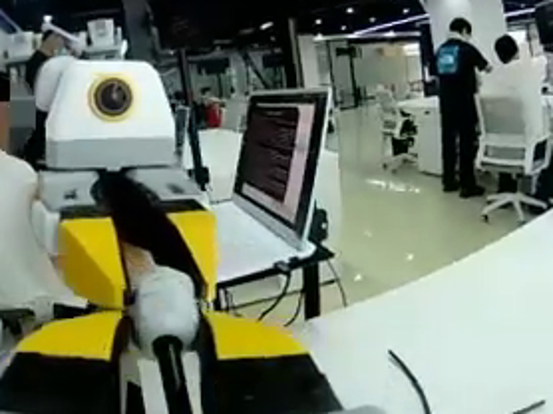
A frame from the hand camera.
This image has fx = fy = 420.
depth from camera for the point at (291, 393)
0.08 meters.
Which of the point at (34, 2) and the point at (524, 211) is at the front, depth-wise?
The point at (524, 211).
0.4 meters — is the point at (94, 138) closer than that to the camera? Answer yes or no.
Yes.
does the point at (414, 247) sit further than 6 meters away from the lens
Answer yes or no.
No.
What's the camera depth reading for the point at (36, 8)?
4.04 meters.
